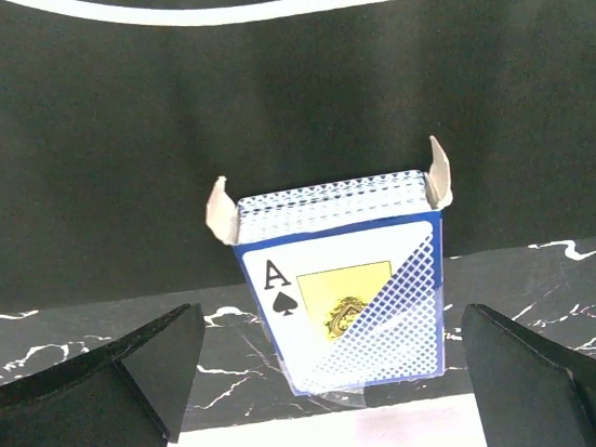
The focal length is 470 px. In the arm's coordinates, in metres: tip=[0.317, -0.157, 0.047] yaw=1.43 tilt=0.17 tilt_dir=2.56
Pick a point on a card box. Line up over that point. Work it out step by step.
Card box: at (334, 242)
Spot straight below the gripper: (328, 281)
Gap right in the image ≈ 0.002 m
Gap up in the image ≈ 0.016 m
Image right, in the arm's axes = (cos(yaw), sin(yaw)) = (cos(1.43), sin(1.43)) = (0.140, 0.990)
Image up, in the arm's axes = (-sin(yaw), cos(yaw)) = (-0.990, 0.140)
Move = gap right · image right + gap up · image up = 0.002 · (0.140, 0.990) + 0.016 · (-0.990, 0.140) = (-0.016, 0.004) m
Goal = tip + move = (0.317, -0.157) + (-0.016, 0.004) = (0.301, -0.153) m
Length of the move = √((-0.016)² + 0.004²) = 0.016 m
Lined up before moving (within 0.02 m)? 0.016 < 0.02, so yes
